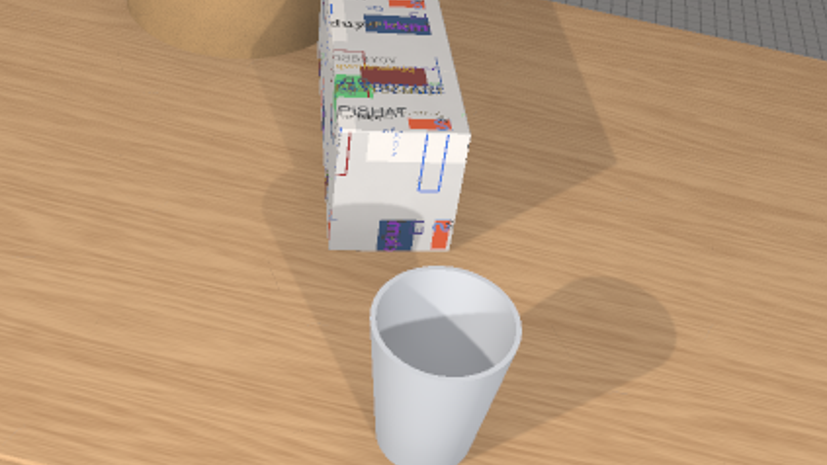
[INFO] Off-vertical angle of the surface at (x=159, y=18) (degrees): 1
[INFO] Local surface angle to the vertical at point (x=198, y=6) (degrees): 1
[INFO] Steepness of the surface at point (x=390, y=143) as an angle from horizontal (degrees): 89
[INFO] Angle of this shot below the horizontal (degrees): 43
